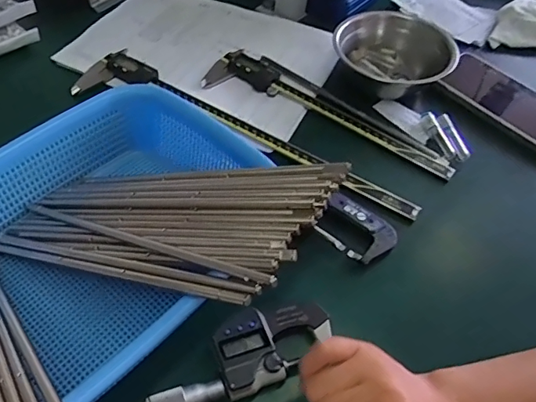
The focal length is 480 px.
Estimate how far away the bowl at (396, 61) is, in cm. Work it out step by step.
Opposite edges: (336, 53), (460, 53)
True size ≈ 14.3 cm
Size in the image = 460 − 336 = 124 px
Distance from the camera = focal length × true size ÷ size in the image = 480 × 14.3 ÷ 124 = 55.4 cm
